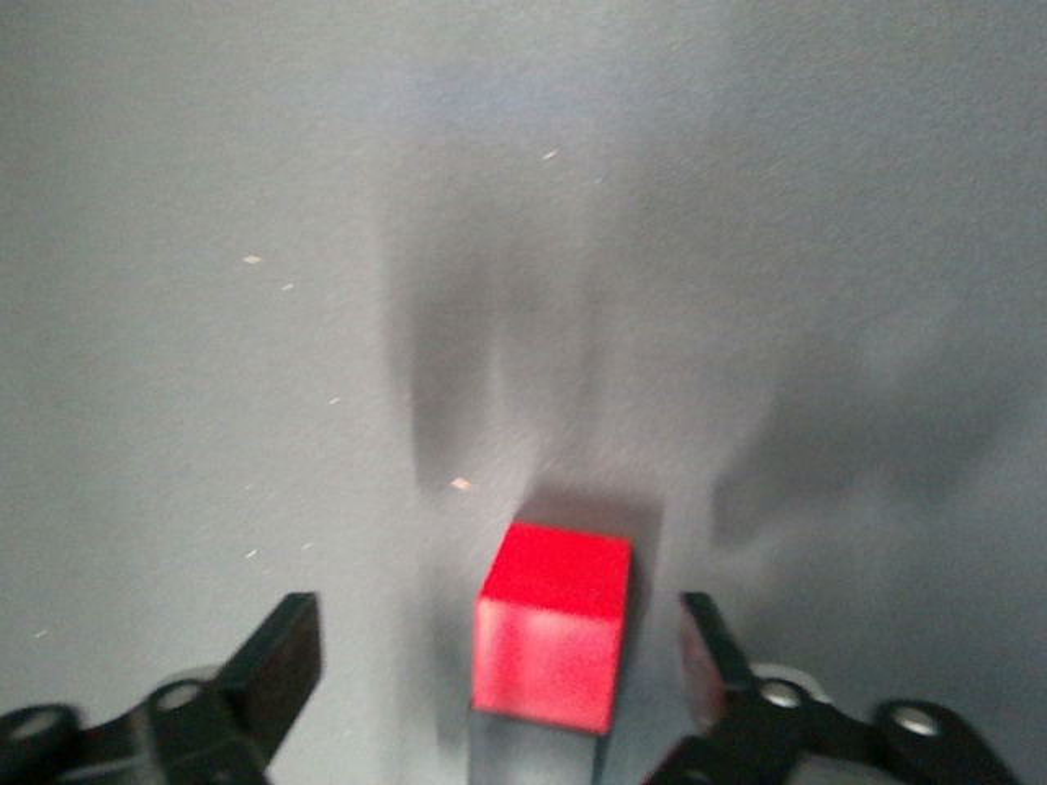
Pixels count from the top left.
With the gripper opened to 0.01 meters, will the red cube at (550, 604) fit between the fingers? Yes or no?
No.

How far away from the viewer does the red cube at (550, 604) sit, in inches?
5.6

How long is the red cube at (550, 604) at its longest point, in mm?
48

